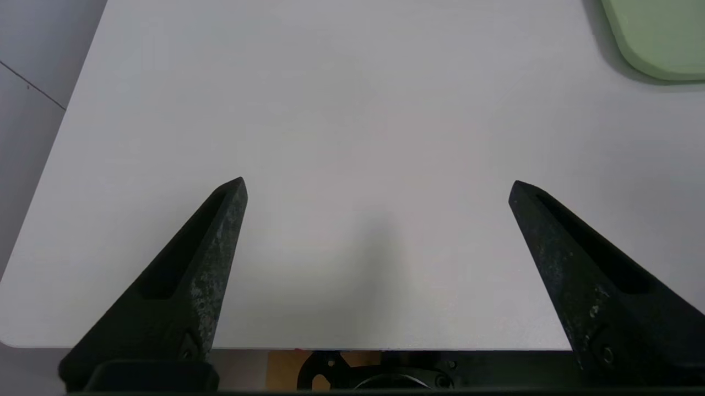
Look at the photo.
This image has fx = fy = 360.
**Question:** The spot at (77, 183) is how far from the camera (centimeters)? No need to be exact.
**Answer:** Looks like 25 cm.

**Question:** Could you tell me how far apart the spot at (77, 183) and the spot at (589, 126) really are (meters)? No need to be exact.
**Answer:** About 0.35 m.

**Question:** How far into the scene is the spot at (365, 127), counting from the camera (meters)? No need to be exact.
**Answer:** It's roughly 0.25 m from the lens.

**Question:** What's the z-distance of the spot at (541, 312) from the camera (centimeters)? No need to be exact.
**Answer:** I'd say 19 cm.

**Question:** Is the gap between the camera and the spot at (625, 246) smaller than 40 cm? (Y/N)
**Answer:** Y

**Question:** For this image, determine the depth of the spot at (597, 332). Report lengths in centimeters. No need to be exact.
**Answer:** I'd estimate 8 cm.

